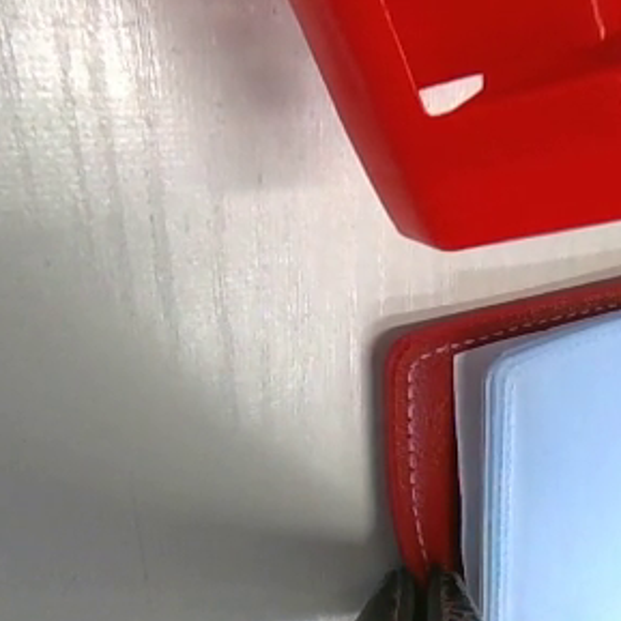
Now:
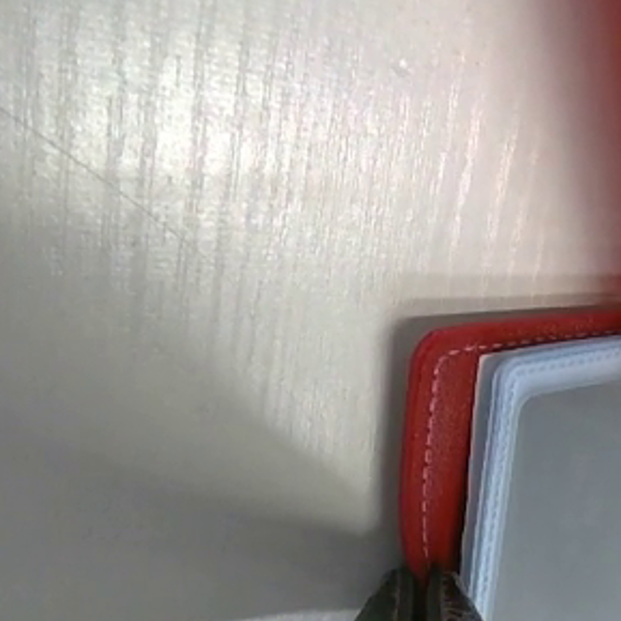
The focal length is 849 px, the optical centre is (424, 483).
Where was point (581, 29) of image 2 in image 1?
out of view
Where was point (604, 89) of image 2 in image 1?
out of view
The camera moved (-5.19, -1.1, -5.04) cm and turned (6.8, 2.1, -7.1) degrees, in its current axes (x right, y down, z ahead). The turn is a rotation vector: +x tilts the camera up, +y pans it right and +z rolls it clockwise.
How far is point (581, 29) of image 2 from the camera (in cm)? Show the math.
In image 1: out of view, so can't triangulate
Depth ~ 12.0 cm
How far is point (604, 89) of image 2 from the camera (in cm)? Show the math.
In image 1: out of view, so can't triangulate
Depth ~ 12.6 cm
